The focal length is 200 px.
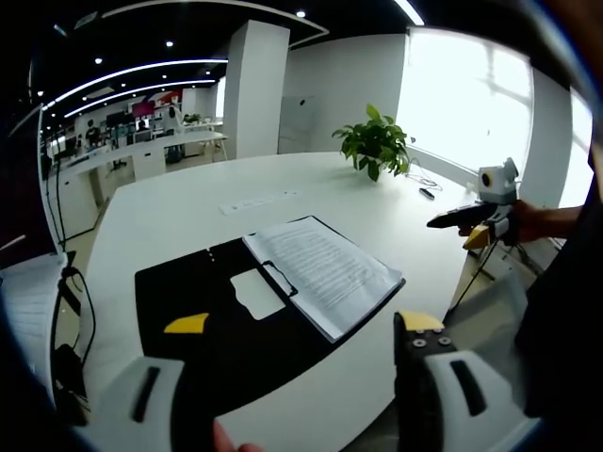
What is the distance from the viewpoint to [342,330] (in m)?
0.267

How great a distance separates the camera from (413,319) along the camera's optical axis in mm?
88

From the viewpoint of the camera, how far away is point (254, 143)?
9.152 ft

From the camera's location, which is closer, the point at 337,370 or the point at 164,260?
the point at 337,370

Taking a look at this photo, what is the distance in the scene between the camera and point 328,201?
68.3 centimetres

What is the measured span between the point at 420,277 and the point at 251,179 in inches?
27.98

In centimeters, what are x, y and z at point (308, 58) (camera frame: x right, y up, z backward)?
(8.7, 298.6, -260.6)

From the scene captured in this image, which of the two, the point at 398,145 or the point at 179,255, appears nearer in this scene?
the point at 179,255

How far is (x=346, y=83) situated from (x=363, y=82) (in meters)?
0.288

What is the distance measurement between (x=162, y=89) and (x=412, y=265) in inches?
315.41

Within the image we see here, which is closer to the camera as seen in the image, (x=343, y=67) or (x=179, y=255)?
(x=179, y=255)

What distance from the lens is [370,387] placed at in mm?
193

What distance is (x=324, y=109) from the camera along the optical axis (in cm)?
277.7

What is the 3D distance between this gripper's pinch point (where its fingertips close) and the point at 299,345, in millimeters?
177

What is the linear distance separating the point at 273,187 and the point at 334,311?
548 millimetres

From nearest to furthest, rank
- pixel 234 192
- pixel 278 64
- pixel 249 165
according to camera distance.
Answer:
pixel 234 192
pixel 249 165
pixel 278 64

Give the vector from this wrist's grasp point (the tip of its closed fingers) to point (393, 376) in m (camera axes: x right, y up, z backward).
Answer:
(0.127, -0.159, -0.089)

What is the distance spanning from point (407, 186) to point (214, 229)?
38.52 inches

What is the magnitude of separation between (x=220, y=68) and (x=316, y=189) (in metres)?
6.905

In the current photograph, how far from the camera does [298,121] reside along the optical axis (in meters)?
3.181

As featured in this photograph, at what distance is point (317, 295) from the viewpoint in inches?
12.80

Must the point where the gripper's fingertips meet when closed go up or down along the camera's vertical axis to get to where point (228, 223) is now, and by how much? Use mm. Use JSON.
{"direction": "up", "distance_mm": 66}

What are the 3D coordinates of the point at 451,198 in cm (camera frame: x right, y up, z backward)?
(91.2, 17.3, -96.7)

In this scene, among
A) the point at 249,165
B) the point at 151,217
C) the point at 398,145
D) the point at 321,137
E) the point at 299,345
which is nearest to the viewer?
the point at 299,345

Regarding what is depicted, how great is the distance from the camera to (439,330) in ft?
0.238

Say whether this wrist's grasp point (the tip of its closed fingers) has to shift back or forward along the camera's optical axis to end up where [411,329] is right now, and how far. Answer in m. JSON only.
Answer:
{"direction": "back", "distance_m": 0.038}

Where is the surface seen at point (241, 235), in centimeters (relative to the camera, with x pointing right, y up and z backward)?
(-14.9, -2.3, -46.2)
